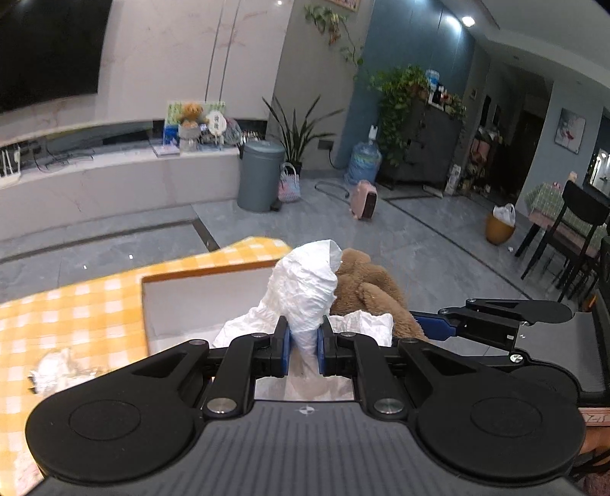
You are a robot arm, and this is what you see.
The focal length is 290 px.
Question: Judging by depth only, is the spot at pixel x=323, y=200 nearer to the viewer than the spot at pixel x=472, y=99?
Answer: Yes.

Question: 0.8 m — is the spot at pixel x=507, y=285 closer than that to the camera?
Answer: No.

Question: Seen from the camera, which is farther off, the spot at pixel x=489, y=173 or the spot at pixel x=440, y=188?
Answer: spot at pixel x=489, y=173

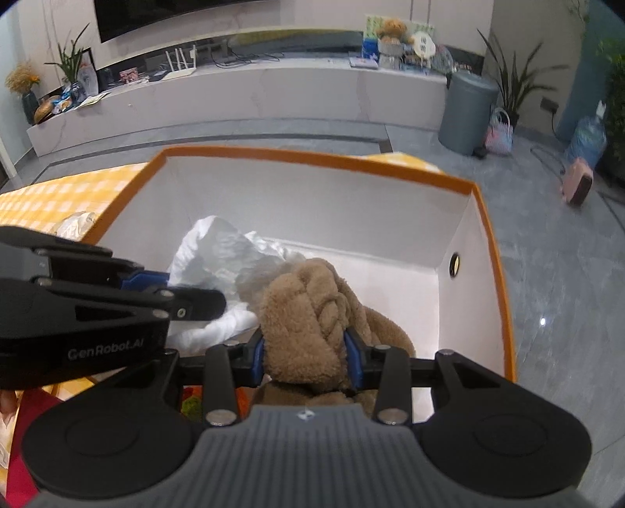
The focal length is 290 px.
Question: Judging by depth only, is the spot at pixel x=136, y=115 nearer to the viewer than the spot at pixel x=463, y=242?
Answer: No.

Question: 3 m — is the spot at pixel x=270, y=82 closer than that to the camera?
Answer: Yes.

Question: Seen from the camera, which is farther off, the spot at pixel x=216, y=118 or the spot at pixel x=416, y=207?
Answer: spot at pixel x=216, y=118

